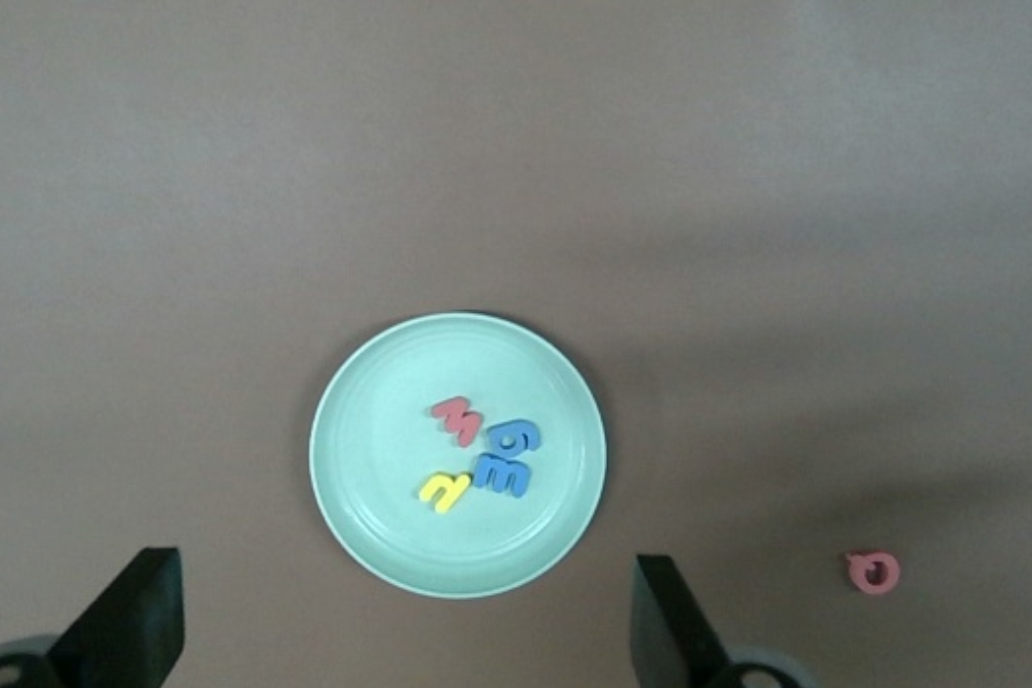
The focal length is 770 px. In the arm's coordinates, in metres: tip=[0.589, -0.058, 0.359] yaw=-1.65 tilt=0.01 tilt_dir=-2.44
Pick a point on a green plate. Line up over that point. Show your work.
Green plate: at (379, 442)
Going straight down, the gripper lands at: (437, 344)
Gap right in the image ≈ -0.042 m
Gap up in the image ≈ -0.070 m
Image right, in the arm's axes = (cos(yaw), sin(yaw)) = (cos(-1.65), sin(-1.65)) = (-0.079, -0.997)
Image up, in the arm's axes = (-sin(yaw), cos(yaw)) = (0.997, -0.079)
Move = gap right · image right + gap up · image up = -0.042 · (-0.079, -0.997) + (-0.070) · (0.997, -0.079) = (-0.066, 0.047) m
Goal = tip + move = (0.589, -0.058) + (-0.066, 0.047) = (0.523, -0.011) m
Distance to move = √((-0.066)² + 0.047²) = 0.081 m
Lined up before moving (within 0.02 m)? 0.081 ≥ 0.02, so no
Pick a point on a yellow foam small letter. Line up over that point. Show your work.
Yellow foam small letter: at (444, 483)
Going straight down, the gripper lands at: (437, 344)
Gap right in the image ≈ 0.003 m
Gap up in the image ≈ -0.099 m
Image right, in the arm's axes = (cos(yaw), sin(yaw)) = (cos(-1.65), sin(-1.65)) = (-0.079, -0.997)
Image up, in the arm's axes = (-sin(yaw), cos(yaw)) = (0.997, -0.079)
Move = gap right · image right + gap up · image up = 0.003 · (-0.079, -0.997) + (-0.099) · (0.997, -0.079) = (-0.099, 0.005) m
Goal = tip + move = (0.589, -0.058) + (-0.099, 0.005) = (0.490, -0.053) m
Distance to move = √((-0.099)² + 0.005²) = 0.099 m
Lined up before moving (within 0.02 m)? 0.099 ≥ 0.02, so no
